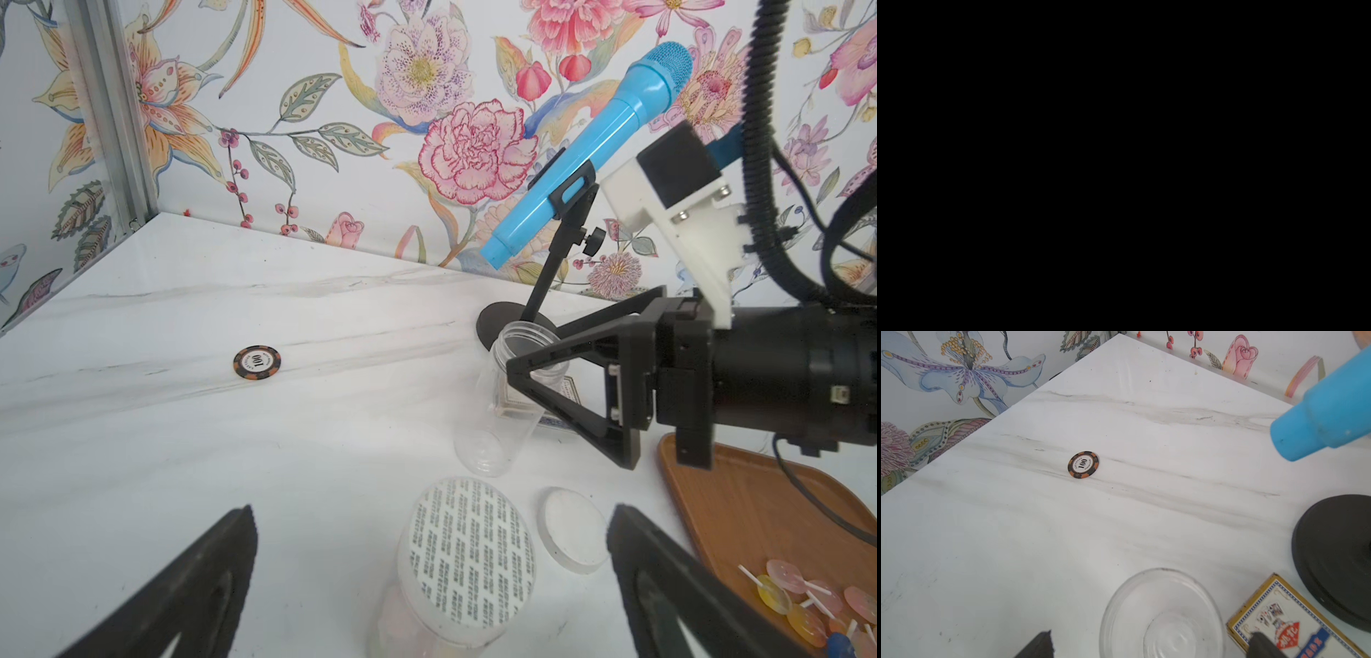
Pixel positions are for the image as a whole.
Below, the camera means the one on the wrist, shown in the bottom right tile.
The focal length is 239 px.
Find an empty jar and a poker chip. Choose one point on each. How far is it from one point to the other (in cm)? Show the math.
Empty jar: at (1162, 643), depth ≈ 19.8 cm
Poker chip: at (1082, 464), depth ≈ 30.8 cm
Difference across the image ≈ 18.6 cm
Depth difference = 30.8 − 19.8 = 11.0 cm
Distance = √(difference across the image² + depth difference²) = √(18.6² + 11.0²) = 21.6 cm
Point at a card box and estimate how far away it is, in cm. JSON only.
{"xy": [1307, 654], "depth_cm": 16.6}
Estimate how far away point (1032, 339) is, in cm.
42.7
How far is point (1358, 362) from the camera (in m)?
0.098
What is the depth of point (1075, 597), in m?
0.226
